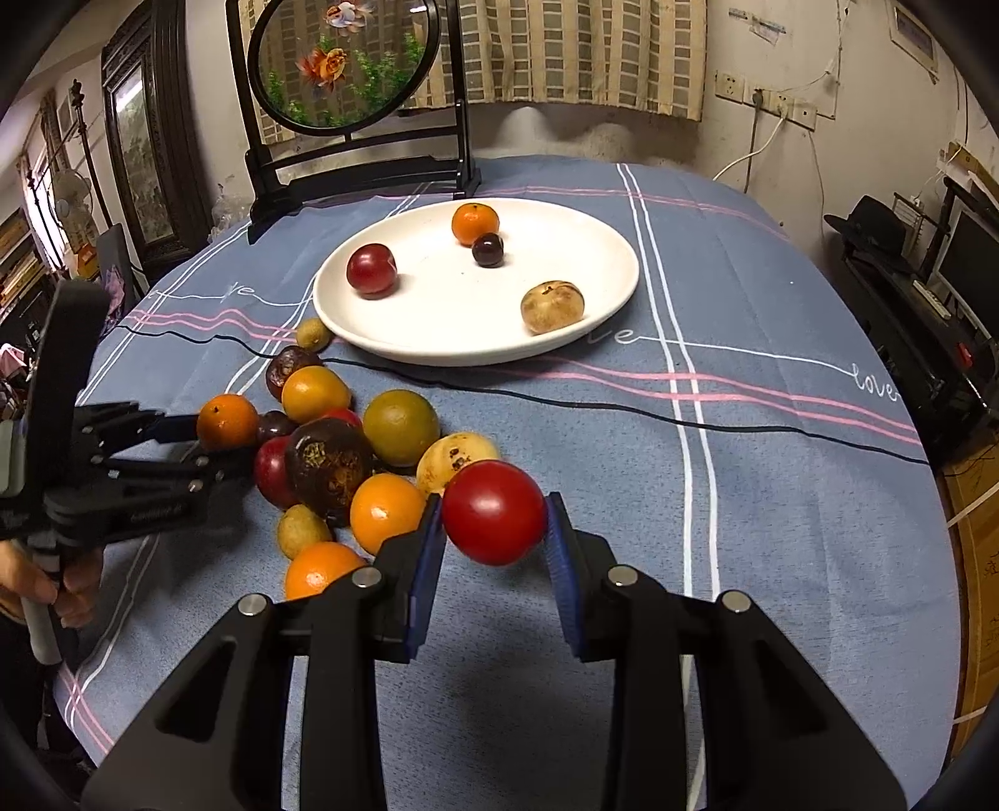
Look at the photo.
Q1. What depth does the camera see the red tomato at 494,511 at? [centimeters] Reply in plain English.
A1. Seen from the camera, the red tomato at 494,511 lies at a depth of 10.2 cm.

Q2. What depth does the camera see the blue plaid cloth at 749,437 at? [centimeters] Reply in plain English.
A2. Seen from the camera, the blue plaid cloth at 749,437 lies at a depth of 17.9 cm.

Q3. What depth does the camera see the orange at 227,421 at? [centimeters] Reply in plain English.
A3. Seen from the camera, the orange at 227,421 lies at a depth of 19.0 cm.

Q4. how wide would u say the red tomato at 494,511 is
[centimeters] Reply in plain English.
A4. The physical width of the red tomato at 494,511 comes out to 3.1 cm.

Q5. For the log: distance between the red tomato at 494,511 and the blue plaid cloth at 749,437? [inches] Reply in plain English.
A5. Taking depth into account, the red tomato at 494,511 and the blue plaid cloth at 749,437 are 6.4 in apart.

